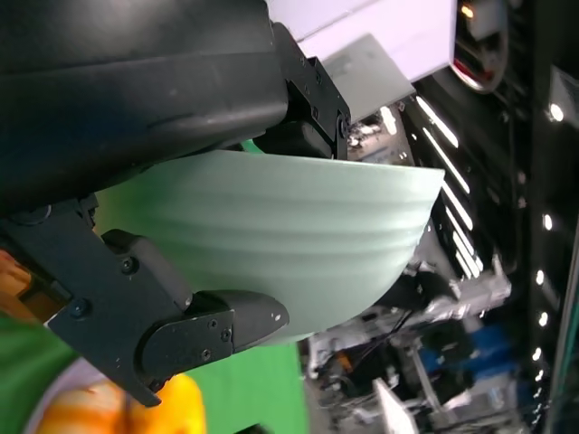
1. From the camera, how far is the spot at pixel column 553, row 196? Reply in plain English.
Depth: 4.52 m.
2. From the camera, how far is the spot at pixel column 439, row 327? Reply in plain English.
Depth: 3.28 m.
3. From the camera, how far is the spot at pixel column 456, row 157? Reply in plain English.
Depth: 5.68 m.
4. From the camera, how far is the spot at pixel column 376, row 171? Reply in plain English.
Depth: 0.10 m.
